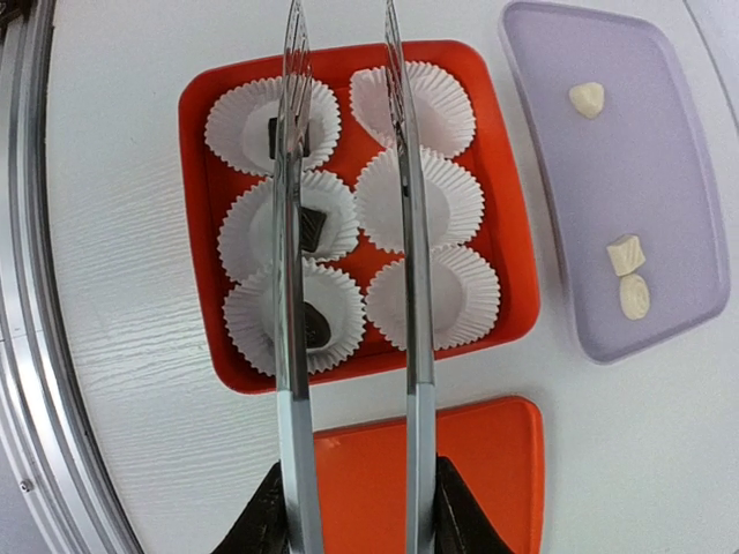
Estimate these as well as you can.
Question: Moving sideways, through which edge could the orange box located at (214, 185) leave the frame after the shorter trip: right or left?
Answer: left

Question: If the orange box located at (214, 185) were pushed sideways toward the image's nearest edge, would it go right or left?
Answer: left

